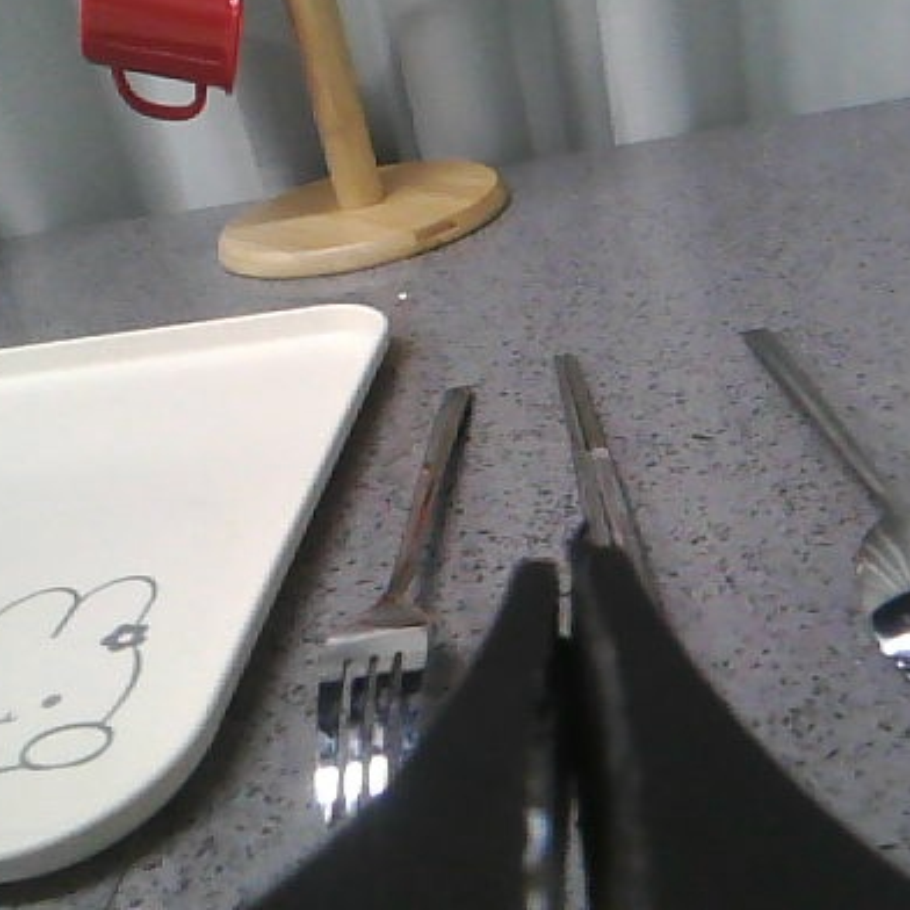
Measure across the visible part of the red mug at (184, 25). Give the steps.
Real span ~ 6.7 cm
Edge pixels: (82, 12), (241, 33)
Span in the image = sqrt((241 - 82)**2 + (33 - 12)**2) = 160 px
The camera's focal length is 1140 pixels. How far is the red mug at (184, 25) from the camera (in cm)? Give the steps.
Distance = focal length * real span / span in the image = 1140 * 6.7 / 160 = 47.7 cm
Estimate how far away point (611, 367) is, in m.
0.390
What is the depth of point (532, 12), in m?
0.644
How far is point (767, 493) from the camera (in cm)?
30.3
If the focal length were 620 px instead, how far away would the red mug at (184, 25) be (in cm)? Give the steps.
Distance = focal length * real span / span in the image = 620 * 6.7 / 160 = 26.0 cm
